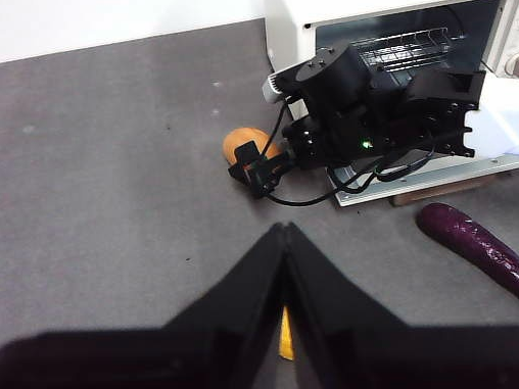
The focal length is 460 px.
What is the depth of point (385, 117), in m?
0.426
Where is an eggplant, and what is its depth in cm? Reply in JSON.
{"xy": [450, 226], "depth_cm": 52.6}
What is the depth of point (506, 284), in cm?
49.6
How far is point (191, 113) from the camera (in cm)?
73.3
